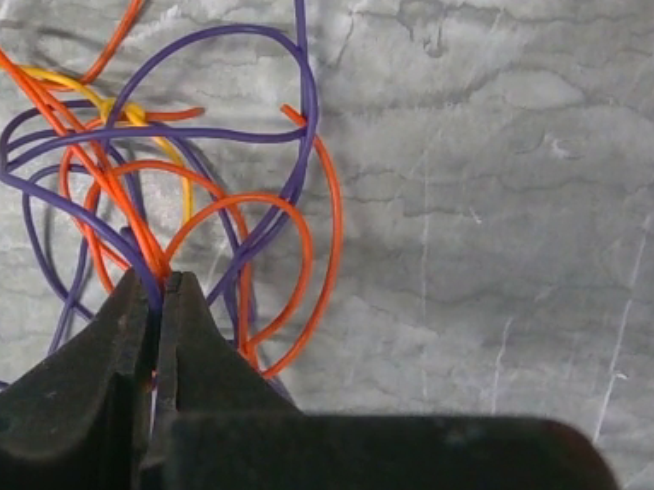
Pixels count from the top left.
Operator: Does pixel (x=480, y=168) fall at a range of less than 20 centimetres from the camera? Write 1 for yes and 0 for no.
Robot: 1
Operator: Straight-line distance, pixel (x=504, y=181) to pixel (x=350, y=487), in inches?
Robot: About 6 inches apart.
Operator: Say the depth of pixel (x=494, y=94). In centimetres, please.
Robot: It's about 16 centimetres away.
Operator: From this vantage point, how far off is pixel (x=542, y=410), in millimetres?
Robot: It's roughly 184 millimetres from the lens.
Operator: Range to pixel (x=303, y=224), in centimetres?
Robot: Its depth is about 17 centimetres.
